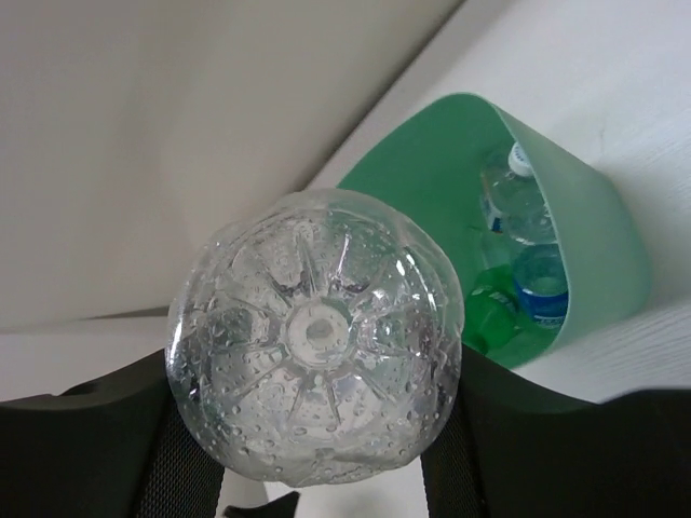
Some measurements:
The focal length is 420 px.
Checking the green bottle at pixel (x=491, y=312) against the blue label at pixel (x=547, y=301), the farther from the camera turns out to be the green bottle.
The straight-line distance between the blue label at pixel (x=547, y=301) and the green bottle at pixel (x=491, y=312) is 3.0 inches.
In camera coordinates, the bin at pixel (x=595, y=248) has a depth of 12.0 inches.
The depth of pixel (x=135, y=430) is 2.7 inches.
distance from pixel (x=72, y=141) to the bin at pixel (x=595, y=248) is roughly 24.2 inches
